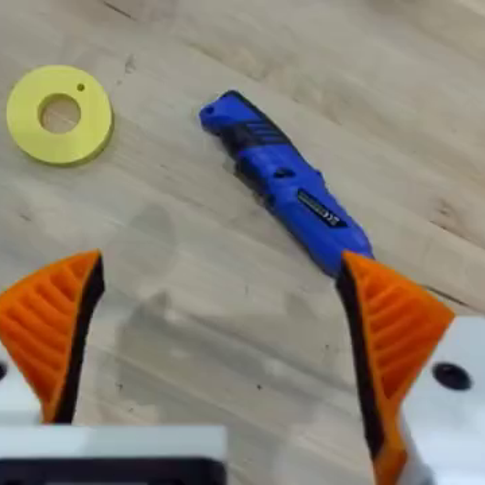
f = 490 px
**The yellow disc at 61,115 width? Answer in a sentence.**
The estimated width of the yellow disc at 61,115 is 8.9 centimeters.

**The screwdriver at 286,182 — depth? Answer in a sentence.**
The screwdriver at 286,182 is at a depth of 42.1 centimeters.

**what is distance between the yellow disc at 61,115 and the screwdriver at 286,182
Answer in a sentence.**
The yellow disc at 61,115 and the screwdriver at 286,182 are 20.9 centimeters apart.

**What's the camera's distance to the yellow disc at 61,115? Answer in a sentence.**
The distance from the camera to the yellow disc at 61,115 is 44.3 centimeters.

